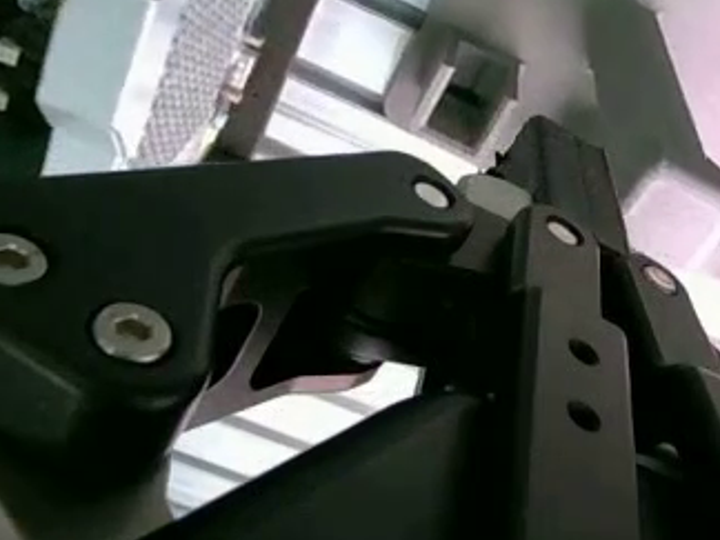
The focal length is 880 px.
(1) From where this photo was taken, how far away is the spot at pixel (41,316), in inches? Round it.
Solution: Roughly 3 in.
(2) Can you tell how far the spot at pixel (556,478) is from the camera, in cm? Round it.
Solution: 7 cm or so.
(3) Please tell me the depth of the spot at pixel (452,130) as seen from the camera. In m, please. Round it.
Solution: Approximately 0.32 m.
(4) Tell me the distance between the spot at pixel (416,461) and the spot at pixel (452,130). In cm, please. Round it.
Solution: Just about 25 cm.
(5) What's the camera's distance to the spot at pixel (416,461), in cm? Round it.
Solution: I'd say 8 cm.
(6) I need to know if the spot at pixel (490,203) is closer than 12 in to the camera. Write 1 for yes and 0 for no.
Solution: 1
